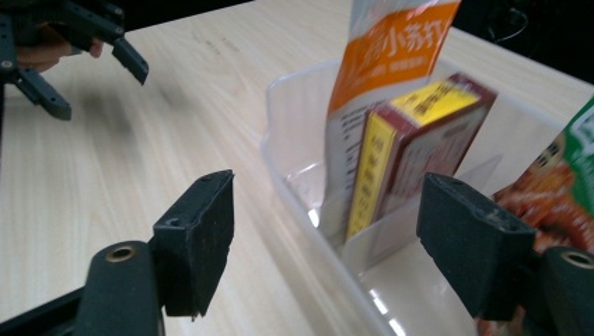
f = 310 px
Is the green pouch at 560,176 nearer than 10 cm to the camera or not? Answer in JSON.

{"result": false}

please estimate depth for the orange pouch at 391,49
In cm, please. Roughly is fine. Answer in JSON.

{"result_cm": 16}

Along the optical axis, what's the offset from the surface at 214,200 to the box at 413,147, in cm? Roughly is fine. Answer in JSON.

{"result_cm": 5}

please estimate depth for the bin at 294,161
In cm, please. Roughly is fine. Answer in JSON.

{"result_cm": 27}

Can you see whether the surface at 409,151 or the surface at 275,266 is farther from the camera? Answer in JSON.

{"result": "surface at 275,266"}

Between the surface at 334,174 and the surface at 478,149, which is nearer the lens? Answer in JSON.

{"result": "surface at 334,174"}

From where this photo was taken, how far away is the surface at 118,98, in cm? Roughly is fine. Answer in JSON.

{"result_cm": 37}

